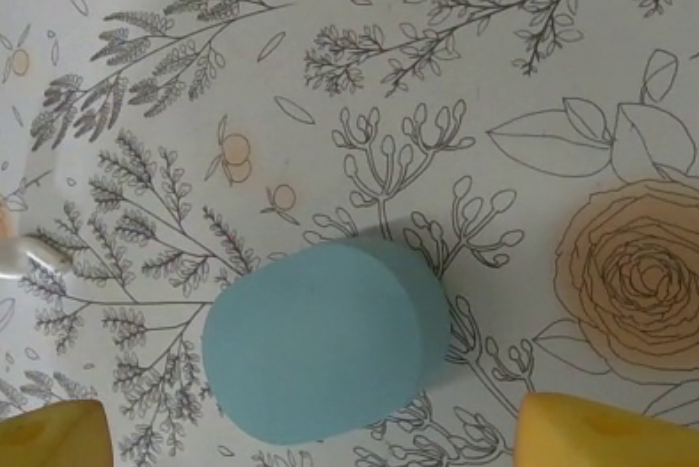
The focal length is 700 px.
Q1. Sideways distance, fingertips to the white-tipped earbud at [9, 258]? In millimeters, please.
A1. Left by 99mm.

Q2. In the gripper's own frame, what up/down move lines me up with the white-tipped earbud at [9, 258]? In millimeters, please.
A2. Down by 53mm.

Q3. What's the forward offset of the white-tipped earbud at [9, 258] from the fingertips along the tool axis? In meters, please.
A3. 0.127m.

